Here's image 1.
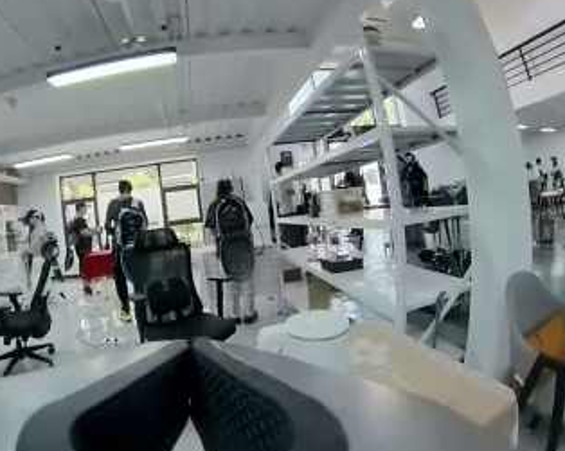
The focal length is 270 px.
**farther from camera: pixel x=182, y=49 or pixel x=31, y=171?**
pixel x=31, y=171

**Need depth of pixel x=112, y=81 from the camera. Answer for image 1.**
2.45 meters

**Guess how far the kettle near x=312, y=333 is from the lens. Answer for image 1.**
0.52 meters

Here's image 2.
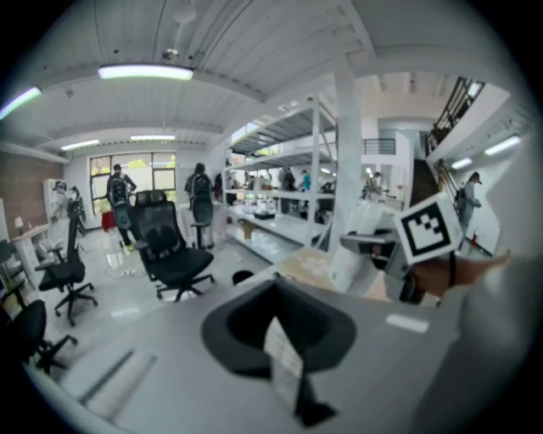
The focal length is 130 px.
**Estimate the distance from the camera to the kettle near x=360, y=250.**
0.18 meters

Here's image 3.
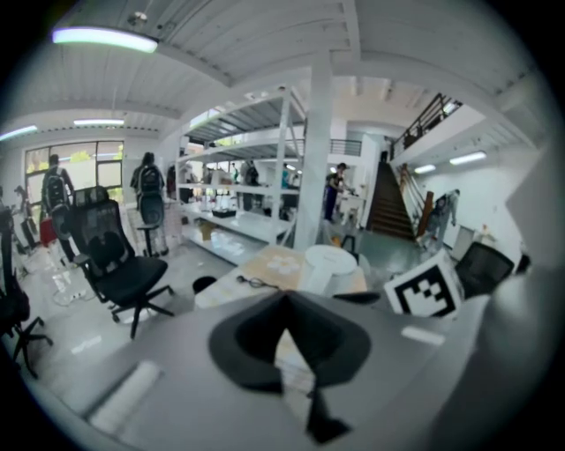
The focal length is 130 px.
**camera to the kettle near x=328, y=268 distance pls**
0.27 meters

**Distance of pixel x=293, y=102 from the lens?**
0.95 meters

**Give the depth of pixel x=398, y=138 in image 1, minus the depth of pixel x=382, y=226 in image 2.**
1.28 meters

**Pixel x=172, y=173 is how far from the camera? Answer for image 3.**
3.38 meters

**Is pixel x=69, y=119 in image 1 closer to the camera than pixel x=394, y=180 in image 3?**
yes

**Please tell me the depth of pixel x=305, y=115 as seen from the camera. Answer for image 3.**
1.23 meters

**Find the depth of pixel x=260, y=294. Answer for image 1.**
2.92 meters

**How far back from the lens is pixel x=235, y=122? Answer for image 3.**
1.39 meters

